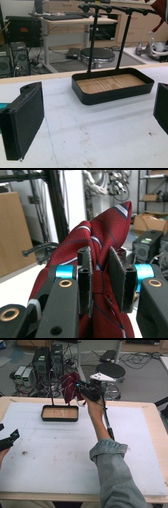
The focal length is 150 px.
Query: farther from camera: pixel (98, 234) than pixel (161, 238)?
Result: Nope
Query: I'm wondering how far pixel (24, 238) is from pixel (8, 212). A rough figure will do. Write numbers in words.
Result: Thirty-five centimetres
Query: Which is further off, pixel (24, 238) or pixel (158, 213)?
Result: Pixel (158, 213)
